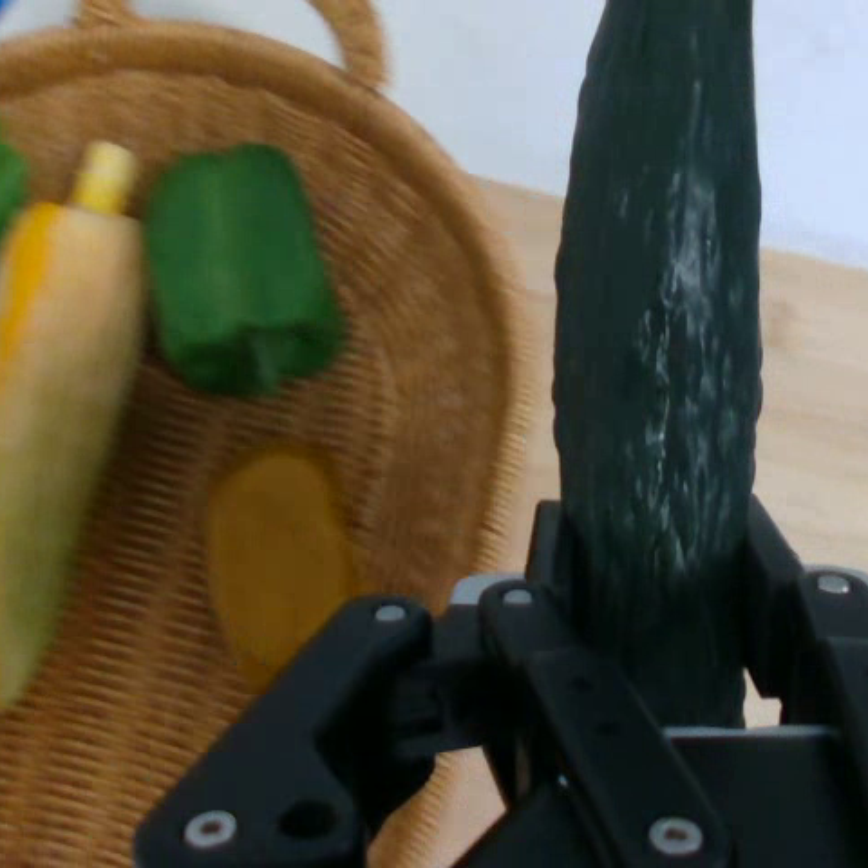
- Tell me which way the green pepper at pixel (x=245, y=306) should move sideways to be centred in the frame.
A. right
B. left
- A.
- Is the green pepper narrow enough for a parallel gripper with a 0.04 m stroke?
A. Yes
B. No
- B.
